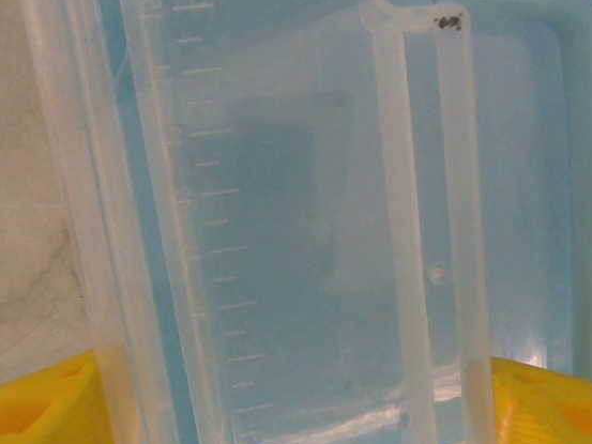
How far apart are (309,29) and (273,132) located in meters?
0.048

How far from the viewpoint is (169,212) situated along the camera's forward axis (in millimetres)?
191

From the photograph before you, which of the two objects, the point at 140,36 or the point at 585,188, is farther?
the point at 585,188

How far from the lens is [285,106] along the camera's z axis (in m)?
0.191

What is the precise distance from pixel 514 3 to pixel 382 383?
0.194 m

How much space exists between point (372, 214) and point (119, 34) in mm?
137

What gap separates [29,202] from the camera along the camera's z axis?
188 mm

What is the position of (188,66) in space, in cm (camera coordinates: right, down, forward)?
(-4.7, -6.8, 18.3)

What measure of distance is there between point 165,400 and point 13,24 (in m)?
0.179

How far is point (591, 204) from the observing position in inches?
8.30

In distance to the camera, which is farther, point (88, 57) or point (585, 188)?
point (585, 188)

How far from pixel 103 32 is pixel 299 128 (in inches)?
3.65

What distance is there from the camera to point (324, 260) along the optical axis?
0.666 ft

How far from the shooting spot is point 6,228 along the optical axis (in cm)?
18.9

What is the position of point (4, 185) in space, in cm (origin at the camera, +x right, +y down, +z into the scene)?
(-12.9, -1.6, 18.6)

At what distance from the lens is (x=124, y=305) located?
193 millimetres

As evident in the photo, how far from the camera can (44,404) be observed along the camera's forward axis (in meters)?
0.074

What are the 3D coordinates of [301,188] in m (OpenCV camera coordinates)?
(0.003, -0.016, 0.198)

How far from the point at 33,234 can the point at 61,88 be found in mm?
67

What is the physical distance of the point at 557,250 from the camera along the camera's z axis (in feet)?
0.706
